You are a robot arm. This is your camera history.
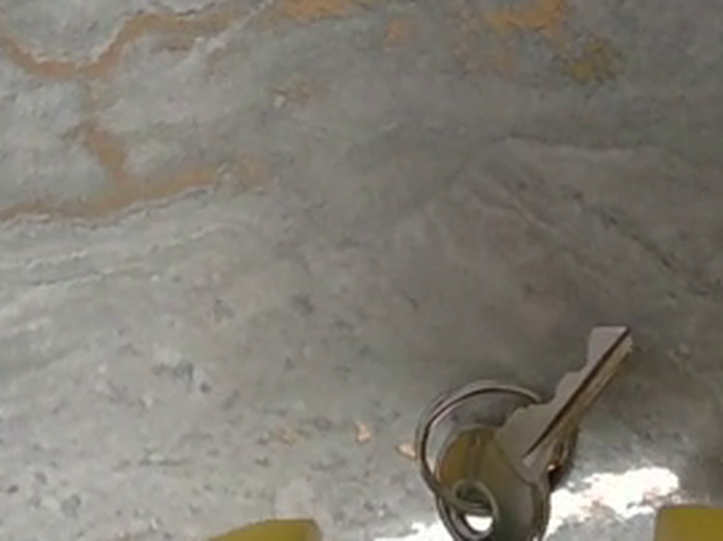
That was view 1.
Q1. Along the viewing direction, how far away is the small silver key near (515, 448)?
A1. 10.5cm

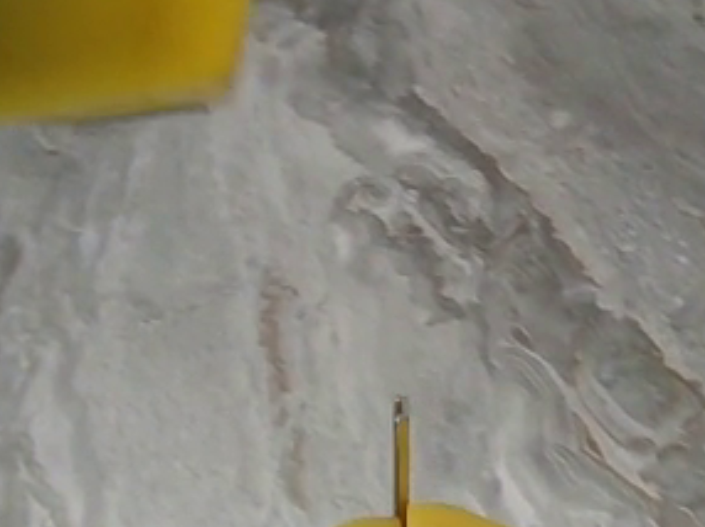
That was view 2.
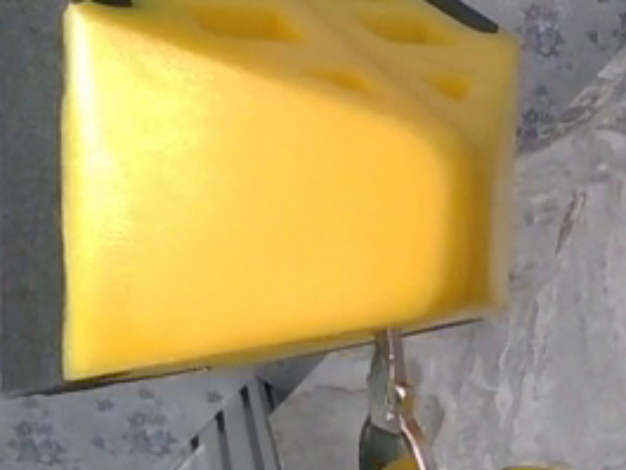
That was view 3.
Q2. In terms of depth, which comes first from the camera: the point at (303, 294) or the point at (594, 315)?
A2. the point at (303, 294)

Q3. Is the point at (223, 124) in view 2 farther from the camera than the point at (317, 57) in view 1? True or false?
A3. true

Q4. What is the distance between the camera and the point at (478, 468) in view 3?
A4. 50.9cm

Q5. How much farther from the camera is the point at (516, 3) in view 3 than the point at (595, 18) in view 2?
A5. 25.0cm

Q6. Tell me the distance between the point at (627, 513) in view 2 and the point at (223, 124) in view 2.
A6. 31.6cm

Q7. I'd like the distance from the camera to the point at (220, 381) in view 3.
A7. 79.5cm

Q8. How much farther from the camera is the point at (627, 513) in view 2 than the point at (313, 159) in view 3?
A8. 25.1cm

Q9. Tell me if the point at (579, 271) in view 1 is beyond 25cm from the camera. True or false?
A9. false

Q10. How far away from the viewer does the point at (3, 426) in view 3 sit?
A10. 77.3cm

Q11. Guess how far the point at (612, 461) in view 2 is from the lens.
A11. 33.8cm

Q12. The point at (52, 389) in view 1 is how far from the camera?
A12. 13.1cm

